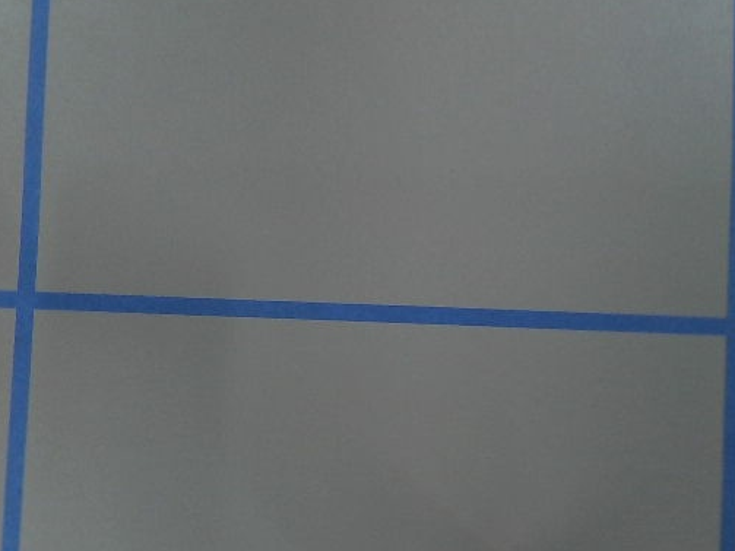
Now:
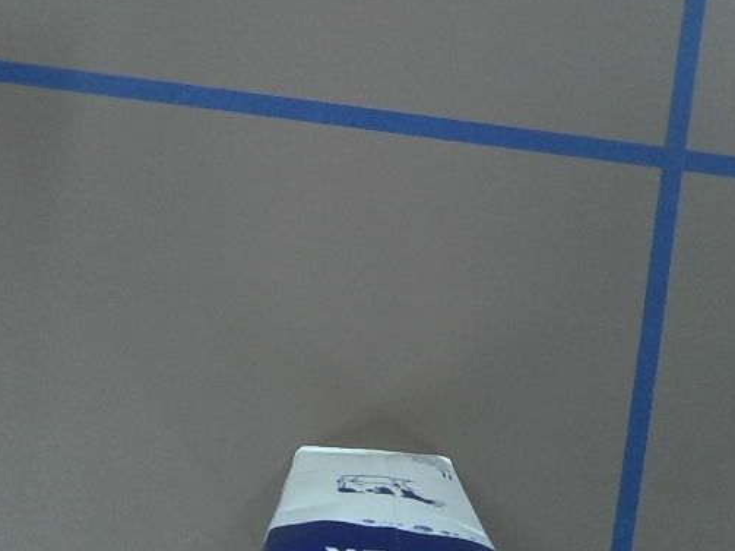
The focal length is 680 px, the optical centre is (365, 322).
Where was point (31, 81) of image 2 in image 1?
[197, 310]
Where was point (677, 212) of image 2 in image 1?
out of view
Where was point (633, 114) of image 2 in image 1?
[697, 295]
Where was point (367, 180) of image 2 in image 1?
[479, 368]
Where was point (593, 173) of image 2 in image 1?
[668, 346]
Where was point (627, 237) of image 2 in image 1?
[702, 398]
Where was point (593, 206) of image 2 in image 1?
[671, 374]
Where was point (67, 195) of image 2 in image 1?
[232, 401]
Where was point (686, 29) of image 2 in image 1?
[734, 221]
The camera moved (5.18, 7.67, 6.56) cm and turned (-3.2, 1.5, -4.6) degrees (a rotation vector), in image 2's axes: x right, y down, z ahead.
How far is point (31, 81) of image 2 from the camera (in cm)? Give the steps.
Match in image 1: (197, 310)
Lens distortion: small
Corrected for the turn = (197, 310) rotated by (3.2, -1.5, 4.6) degrees = (180, 257)
Disparity in y = 257 − 81 = 176 px
Pixels from centre = 257 − 322 = -65 px
Depth = (focal length × move down − pixels from centre × move ahead) / disparity = (680 × 7.67 − (-65) × 6.56) / 176 = (5215.6 − (-426.4)) / 176 = 5642 / 176 = 32.1 cm
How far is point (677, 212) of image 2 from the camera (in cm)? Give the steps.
Match in image 1: out of view, so can't triangulate
Depth ≈ 32.5 cm
